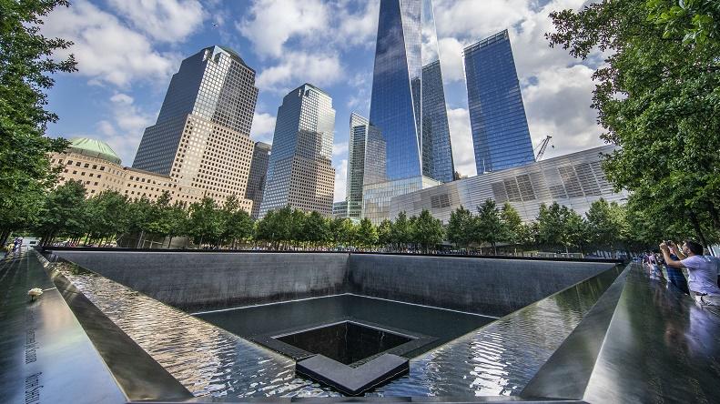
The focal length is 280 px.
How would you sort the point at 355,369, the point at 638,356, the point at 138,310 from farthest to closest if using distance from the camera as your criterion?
the point at 138,310, the point at 355,369, the point at 638,356

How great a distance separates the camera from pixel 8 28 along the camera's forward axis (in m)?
8.54

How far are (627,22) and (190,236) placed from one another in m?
51.9

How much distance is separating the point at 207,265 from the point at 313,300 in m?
9.32

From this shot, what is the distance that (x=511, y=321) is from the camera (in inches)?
255

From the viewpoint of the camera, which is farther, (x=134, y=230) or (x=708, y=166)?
(x=134, y=230)

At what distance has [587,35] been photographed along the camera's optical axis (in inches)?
448

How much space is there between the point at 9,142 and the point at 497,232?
166ft

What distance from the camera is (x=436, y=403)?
166 cm

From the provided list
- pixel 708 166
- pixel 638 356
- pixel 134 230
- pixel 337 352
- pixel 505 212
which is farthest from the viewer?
pixel 505 212

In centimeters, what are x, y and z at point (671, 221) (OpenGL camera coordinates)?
(1721, -108, -1533)

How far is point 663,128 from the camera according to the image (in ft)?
28.0

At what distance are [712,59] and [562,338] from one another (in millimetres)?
9315

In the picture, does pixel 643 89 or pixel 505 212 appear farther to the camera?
pixel 505 212

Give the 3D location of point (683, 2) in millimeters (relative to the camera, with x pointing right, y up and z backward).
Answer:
(4296, 2656, -3686)

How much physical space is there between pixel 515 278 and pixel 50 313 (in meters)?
22.3

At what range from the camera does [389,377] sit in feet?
12.7

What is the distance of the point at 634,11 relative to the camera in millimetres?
9023

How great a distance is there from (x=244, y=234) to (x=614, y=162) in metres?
48.5

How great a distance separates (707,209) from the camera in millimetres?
12117

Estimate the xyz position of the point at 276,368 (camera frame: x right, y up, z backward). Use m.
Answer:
(-1.25, -2.49, -4.13)

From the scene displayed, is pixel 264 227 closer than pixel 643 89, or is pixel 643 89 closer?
pixel 643 89

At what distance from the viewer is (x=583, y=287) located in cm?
1035
